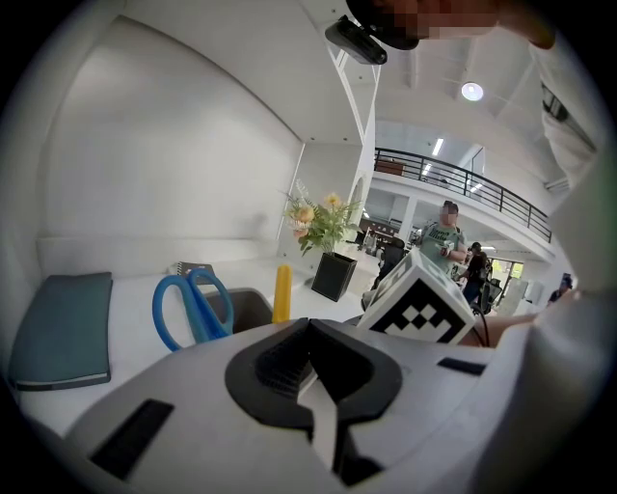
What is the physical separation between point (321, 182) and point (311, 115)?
230 millimetres

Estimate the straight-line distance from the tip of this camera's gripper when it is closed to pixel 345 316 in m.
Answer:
0.277

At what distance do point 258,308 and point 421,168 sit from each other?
195.70 inches

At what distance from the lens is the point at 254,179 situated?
42.4cm

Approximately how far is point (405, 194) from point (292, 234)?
13.075ft

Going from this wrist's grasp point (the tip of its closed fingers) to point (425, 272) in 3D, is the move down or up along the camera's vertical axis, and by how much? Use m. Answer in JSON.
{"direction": "up", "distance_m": 0.037}

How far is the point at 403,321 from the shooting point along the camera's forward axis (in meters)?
0.082

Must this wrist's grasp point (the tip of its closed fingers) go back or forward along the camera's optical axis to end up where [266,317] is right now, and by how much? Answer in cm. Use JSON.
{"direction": "forward", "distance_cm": 5.3}

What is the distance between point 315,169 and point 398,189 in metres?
3.884

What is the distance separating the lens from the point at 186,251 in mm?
293

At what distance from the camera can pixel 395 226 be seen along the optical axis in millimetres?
3664

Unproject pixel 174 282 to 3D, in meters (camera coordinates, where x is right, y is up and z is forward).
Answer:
(-0.092, -0.024, 0.079)

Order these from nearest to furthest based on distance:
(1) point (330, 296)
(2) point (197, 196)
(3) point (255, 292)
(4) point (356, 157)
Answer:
(3) point (255, 292), (2) point (197, 196), (1) point (330, 296), (4) point (356, 157)

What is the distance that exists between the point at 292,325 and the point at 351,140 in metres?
0.564

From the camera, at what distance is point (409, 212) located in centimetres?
328.6

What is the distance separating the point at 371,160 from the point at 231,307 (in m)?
2.214

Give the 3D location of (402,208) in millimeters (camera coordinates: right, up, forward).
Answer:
(2595, 1055, 3532)

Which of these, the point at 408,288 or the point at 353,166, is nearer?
the point at 408,288

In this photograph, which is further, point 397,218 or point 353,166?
point 397,218

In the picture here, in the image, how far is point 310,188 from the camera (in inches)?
20.94

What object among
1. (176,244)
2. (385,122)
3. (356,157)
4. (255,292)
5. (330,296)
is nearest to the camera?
(255,292)

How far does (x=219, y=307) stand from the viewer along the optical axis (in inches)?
5.68

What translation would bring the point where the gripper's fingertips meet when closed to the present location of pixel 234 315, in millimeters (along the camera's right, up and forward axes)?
(-101, -34, 54)

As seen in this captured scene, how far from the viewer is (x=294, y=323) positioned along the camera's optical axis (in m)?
0.095

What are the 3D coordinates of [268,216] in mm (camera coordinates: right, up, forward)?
(-151, 117, 537)

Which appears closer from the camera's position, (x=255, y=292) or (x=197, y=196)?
(x=255, y=292)

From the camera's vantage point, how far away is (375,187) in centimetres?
362.0
